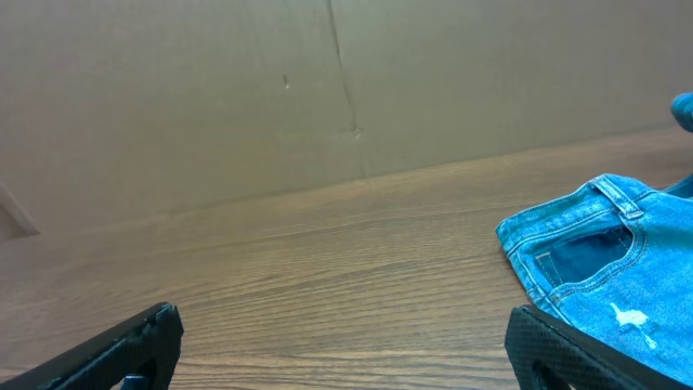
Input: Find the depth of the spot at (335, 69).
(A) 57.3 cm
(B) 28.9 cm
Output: A
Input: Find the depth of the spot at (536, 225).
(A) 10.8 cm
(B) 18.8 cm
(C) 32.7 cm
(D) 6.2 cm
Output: C
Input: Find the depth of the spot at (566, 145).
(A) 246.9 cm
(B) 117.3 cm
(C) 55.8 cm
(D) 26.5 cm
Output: C
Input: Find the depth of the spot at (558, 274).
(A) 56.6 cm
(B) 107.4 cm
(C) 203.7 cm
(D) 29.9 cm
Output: D
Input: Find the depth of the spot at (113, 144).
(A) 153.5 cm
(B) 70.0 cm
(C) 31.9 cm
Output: B
